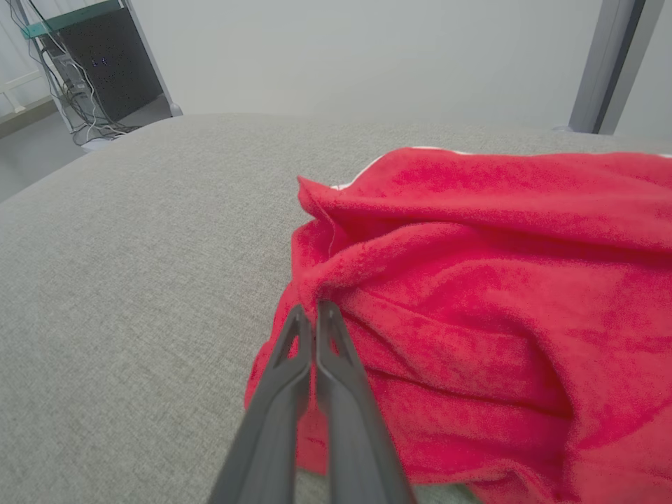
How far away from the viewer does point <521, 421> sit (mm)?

95

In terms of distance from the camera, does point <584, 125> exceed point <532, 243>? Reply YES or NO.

YES

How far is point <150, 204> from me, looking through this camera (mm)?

271

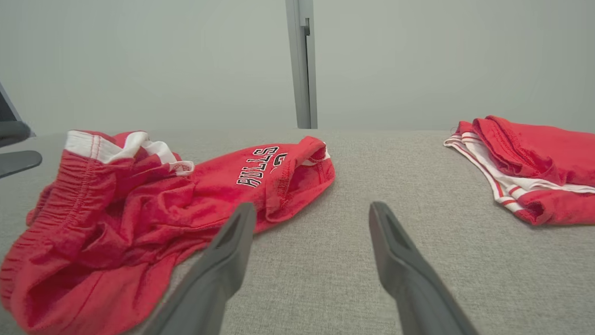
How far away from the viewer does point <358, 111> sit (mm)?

730

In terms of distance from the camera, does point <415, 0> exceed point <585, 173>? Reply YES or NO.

YES

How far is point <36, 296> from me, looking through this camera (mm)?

138

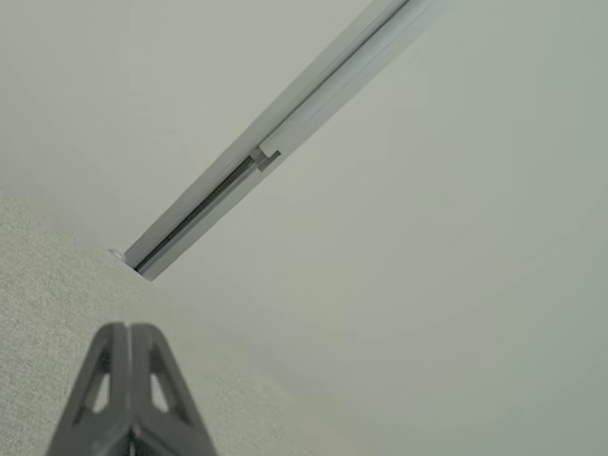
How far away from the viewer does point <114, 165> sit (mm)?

758

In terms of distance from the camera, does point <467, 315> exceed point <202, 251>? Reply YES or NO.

YES

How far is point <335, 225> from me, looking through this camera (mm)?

867

